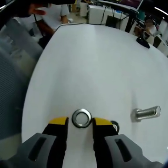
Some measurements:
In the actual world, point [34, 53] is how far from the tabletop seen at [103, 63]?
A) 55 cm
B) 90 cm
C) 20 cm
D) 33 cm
C)
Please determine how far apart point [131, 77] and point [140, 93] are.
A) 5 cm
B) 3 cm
A)
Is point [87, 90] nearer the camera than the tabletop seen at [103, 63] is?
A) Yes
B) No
A)
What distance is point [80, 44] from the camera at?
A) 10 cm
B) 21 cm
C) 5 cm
B)
